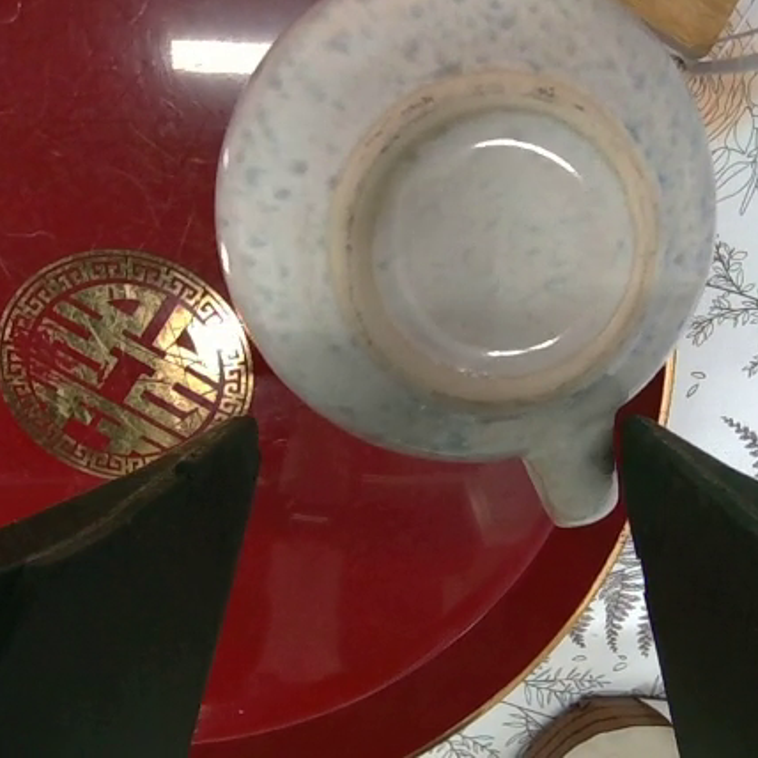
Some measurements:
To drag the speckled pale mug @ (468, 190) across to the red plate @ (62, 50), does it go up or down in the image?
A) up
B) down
A) up
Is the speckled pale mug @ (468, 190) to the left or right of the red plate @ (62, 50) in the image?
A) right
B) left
A) right
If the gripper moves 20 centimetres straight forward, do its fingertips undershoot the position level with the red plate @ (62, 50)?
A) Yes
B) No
B) No
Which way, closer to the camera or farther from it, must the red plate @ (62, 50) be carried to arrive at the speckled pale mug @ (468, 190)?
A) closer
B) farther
A) closer
